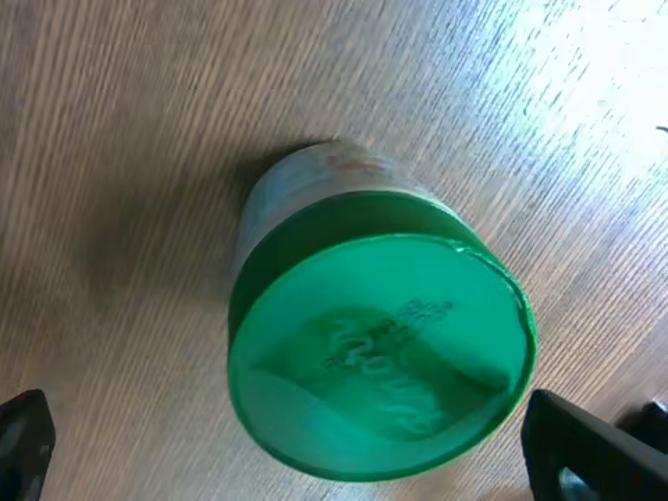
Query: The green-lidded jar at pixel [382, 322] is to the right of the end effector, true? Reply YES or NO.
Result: YES.
